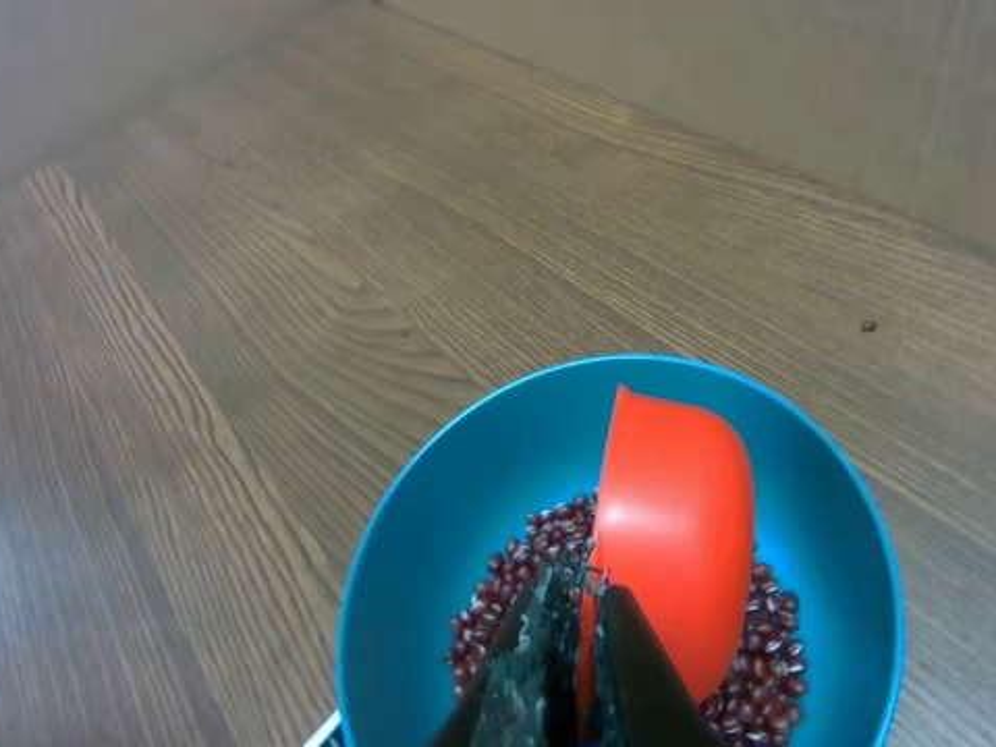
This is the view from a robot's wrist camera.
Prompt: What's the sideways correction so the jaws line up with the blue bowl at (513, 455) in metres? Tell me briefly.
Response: Close to 0.033 m left.

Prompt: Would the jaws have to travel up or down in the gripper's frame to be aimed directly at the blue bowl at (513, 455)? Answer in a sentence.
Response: Go down.

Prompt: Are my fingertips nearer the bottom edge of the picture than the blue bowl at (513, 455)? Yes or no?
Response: Yes.

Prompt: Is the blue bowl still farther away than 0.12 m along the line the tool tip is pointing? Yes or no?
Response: yes

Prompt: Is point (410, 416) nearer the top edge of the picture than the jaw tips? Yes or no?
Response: Yes.

